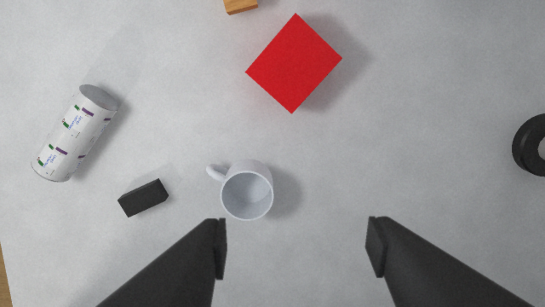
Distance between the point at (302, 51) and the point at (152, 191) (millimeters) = 285
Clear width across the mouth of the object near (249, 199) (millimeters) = 67
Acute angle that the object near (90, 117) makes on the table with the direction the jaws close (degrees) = 51
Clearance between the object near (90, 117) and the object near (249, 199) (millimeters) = 140
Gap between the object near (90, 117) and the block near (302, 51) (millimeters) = 179
